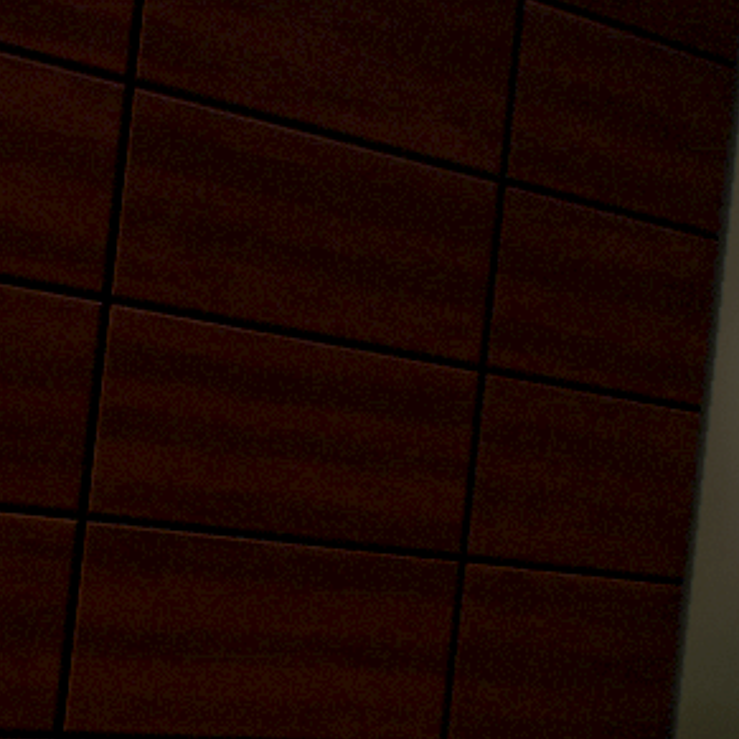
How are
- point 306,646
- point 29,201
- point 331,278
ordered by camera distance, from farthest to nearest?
point 331,278 > point 306,646 > point 29,201

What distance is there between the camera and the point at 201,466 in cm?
188

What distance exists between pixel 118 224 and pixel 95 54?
0.38 metres

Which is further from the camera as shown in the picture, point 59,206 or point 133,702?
point 59,206

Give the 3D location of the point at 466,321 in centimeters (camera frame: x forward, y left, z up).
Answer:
(228, -23, 10)

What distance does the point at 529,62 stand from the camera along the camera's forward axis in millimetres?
2486

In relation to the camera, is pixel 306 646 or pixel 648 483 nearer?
pixel 306 646

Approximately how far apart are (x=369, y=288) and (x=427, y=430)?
1.28 feet

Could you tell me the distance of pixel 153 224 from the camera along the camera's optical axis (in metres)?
1.92

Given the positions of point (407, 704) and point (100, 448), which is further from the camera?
point (407, 704)

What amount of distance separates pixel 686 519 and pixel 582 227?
34.7 inches

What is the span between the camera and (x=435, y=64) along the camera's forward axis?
2.35 m

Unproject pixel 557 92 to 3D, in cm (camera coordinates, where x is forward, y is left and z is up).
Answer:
(252, -47, 71)

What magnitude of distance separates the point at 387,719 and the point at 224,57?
5.48 ft

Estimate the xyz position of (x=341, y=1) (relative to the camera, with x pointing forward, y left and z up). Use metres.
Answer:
(2.24, 0.10, 0.88)

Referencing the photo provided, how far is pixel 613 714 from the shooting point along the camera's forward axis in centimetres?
232

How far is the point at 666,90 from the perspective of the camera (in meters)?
2.70

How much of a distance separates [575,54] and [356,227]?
838 mm

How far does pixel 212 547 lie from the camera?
1860 millimetres

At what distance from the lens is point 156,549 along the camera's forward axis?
1.80 metres

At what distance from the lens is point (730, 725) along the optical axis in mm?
2463

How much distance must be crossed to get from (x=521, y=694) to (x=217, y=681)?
87cm

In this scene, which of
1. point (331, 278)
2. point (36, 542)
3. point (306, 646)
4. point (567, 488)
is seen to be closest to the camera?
point (36, 542)
